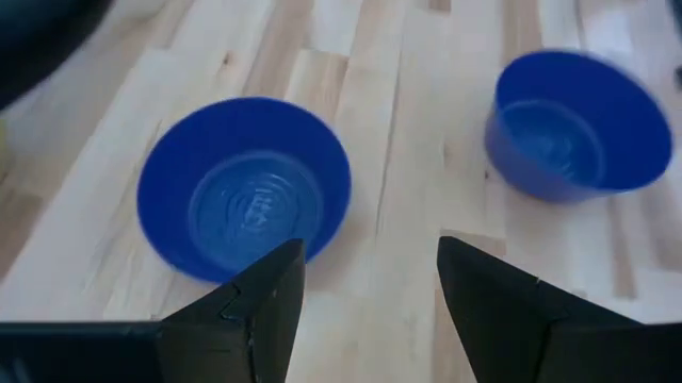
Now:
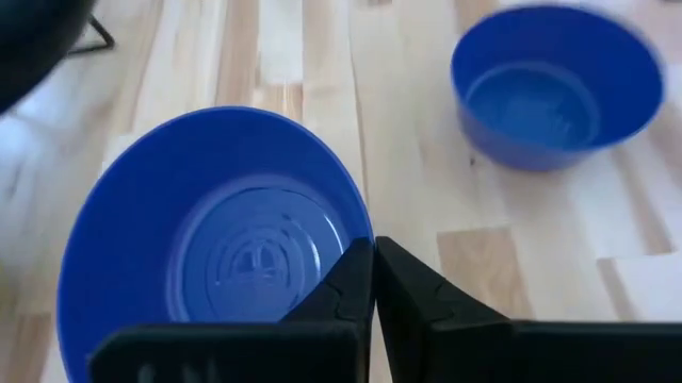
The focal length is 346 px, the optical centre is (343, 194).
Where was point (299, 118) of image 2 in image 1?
[338, 90]
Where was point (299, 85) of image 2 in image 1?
[346, 59]
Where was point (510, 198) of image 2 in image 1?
[513, 216]
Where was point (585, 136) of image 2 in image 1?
[590, 180]
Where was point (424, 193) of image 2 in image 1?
[438, 189]
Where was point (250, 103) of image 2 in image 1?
[295, 61]
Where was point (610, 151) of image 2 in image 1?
[606, 202]
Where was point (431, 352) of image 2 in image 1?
on the gripper
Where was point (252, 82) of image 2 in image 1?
[300, 41]
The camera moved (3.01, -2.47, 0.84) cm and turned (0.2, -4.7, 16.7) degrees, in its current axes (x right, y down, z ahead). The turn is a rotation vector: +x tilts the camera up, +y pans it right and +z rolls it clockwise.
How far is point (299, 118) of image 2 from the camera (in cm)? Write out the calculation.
Match in image 1: (338, 90)
Lens distortion: small
Corrected for the turn = (338, 90) rotated by (-0.2, 4.7, -16.7) degrees = (337, 93)
Shift in x = 337 - 299 = 38 px
Pixels from centre = 337 - 343 = -6 px
Depth = (focal length · move right - pixels from centre · move ahead) / shift = (346 · 3.01 - (-6) · 0.84) / 38 = (1041.46 - (-5.04)) / 38 = 1046.5 / 38 = 27.5 cm
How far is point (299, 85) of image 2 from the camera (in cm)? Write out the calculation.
Match in image 1: (346, 59)
Lens distortion: small
Corrected for the turn = (346, 59) rotated by (-0.2, 4.7, -16.7) degrees = (335, 61)
Shift in x = 335 - 299 = 36 px
Pixels from centre = 335 - 343 = -8 px
Depth = (focal length · move right - pixels from centre · move ahead) / shift = (346 · 3.01 - (-8) · 0.84) / 36 = (1041.46 - (-6.72)) / 36 = 1048.18 / 36 = 29.1 cm
